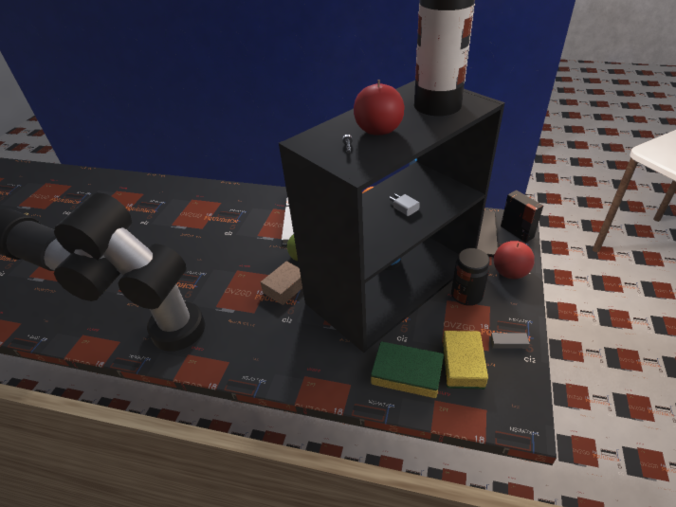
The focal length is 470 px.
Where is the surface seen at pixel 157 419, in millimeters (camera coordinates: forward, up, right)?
(623, -220, -239)

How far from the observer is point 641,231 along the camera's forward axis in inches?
77.51

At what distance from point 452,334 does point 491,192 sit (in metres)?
0.754

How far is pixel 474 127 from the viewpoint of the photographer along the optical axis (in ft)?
2.656

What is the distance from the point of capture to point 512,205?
1.013 metres

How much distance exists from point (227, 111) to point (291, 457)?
118.3cm

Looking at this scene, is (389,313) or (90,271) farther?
(389,313)

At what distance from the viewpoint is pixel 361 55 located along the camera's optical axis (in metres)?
1.260

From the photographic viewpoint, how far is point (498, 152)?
134.0cm

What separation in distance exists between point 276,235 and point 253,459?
59.6cm

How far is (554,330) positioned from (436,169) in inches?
39.10

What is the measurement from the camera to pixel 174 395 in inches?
60.06

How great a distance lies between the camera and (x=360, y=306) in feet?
2.479

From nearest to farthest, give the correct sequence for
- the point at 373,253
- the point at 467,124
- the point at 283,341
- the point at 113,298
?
the point at 467,124 < the point at 373,253 < the point at 283,341 < the point at 113,298

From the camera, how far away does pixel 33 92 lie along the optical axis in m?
1.633

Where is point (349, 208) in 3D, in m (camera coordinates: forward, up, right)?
(0.637, 0.061, 0.016)

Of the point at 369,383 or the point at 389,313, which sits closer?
the point at 369,383

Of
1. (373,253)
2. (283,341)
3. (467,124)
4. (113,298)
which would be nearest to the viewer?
(467,124)

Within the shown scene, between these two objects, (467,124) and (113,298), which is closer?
(467,124)

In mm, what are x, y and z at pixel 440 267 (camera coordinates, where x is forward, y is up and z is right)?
(974, -30, 215)

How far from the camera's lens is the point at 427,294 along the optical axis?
0.921 metres

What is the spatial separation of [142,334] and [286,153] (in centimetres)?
47.3

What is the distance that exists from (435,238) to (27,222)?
30.43 inches
